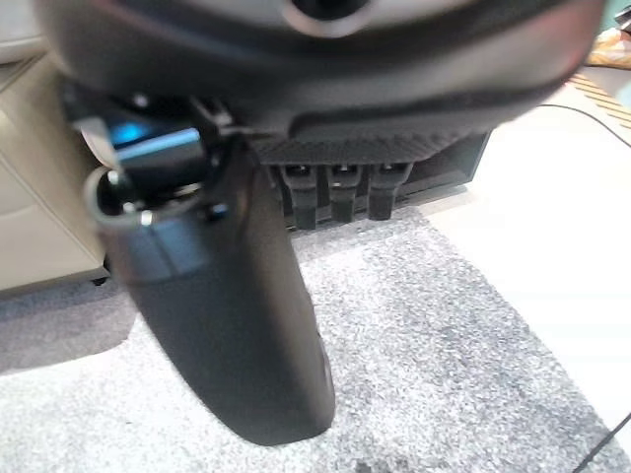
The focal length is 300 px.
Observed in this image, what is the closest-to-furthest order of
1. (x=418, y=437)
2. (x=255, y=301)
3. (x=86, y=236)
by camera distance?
(x=255, y=301), (x=418, y=437), (x=86, y=236)

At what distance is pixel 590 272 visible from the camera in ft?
1.681

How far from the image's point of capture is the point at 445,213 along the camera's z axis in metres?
0.639

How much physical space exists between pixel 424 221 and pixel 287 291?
1.992 feet

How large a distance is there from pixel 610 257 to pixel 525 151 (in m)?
0.351

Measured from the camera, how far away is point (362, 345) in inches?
18.08

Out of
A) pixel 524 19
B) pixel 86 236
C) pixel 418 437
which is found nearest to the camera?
pixel 524 19

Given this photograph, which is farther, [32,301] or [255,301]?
[32,301]

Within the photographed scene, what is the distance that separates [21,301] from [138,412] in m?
0.373

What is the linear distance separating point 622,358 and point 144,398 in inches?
27.17

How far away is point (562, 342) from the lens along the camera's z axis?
438mm

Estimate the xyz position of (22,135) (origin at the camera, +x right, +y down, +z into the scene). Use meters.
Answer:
(-0.386, -0.147, 0.387)

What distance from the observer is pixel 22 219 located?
0.419 metres

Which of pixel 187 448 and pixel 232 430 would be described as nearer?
pixel 232 430

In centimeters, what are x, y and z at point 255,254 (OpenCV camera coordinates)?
(-1.3, 0.2, 6.5)

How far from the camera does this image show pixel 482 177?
707mm

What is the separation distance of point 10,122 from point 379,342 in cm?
58.8

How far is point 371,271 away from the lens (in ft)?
1.806

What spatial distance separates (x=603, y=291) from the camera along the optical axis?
48.8cm

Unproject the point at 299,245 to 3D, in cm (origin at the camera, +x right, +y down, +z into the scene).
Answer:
(-3.0, -0.1, 60.8)

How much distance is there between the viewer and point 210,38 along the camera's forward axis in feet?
0.146

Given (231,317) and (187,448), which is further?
(187,448)

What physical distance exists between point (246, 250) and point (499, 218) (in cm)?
68.5
